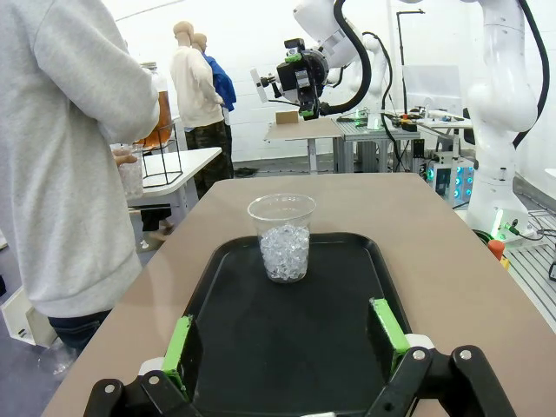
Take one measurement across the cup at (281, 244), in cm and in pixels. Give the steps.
Actual size ≈ 12.7 cm
Endpoints: (281, 194), (281, 282)
Apparent size = 282 − 194 = 88 px
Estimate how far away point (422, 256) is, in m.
0.471
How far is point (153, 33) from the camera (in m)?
3.284
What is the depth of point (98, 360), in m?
0.308
